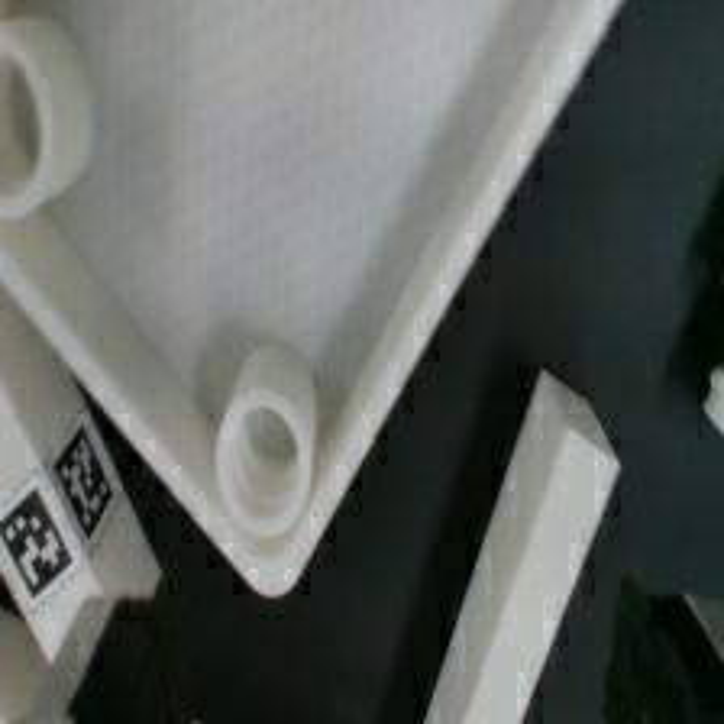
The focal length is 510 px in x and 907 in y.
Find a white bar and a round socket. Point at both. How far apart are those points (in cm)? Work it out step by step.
White bar: at (538, 567), depth ~ 18.8 cm
Round socket: at (263, 434), depth ~ 20.6 cm
Difference in the image plane ~ 10.8 cm
Depth difference = 20.6 - 18.8 = 1.8 cm
Distance = sqrt(difference in the image plane**2 + depth difference**2) = sqrt(10.8**2 + 1.8**2) = 10.9 cm
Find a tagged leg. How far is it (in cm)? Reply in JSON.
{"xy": [53, 518], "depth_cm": 18.8}
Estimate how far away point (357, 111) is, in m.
0.181
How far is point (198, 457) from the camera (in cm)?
19.2
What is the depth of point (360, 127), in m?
0.182
